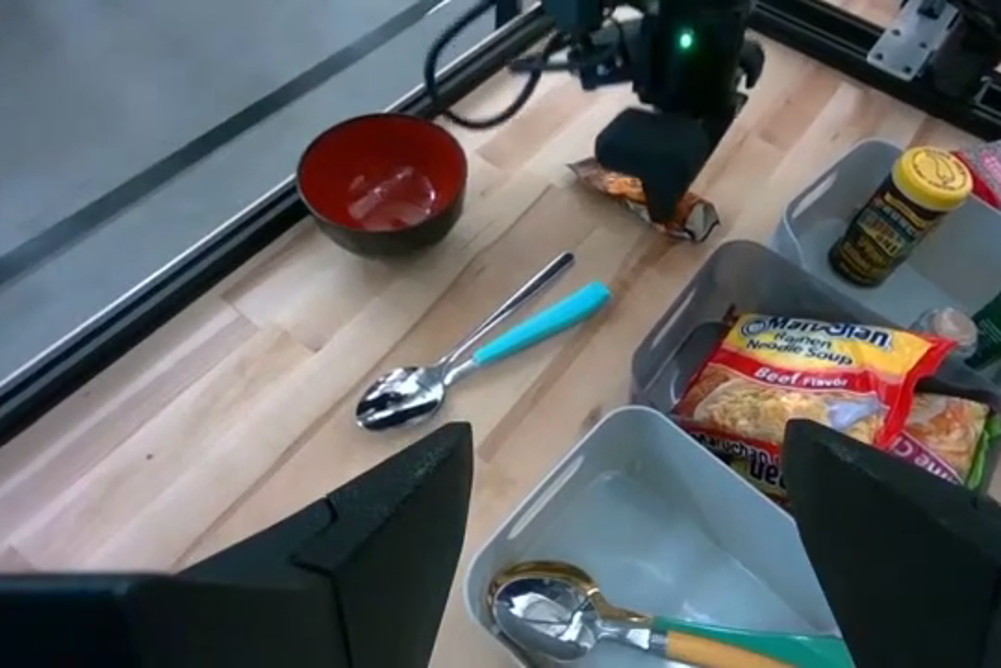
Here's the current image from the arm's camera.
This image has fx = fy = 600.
1. Suppose the image is cut in two down the middle and only the right piece is saved. Is the ramen pack in the saved piece?
yes
2. With columns numbered from the right edge, is the column shift that would bring the ramen pack to the centre negative or positive?
positive
